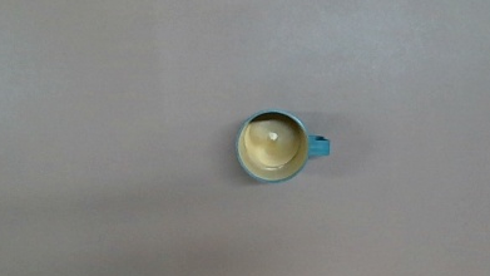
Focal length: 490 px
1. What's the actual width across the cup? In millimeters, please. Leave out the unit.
92
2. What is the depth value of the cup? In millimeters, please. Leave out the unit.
634
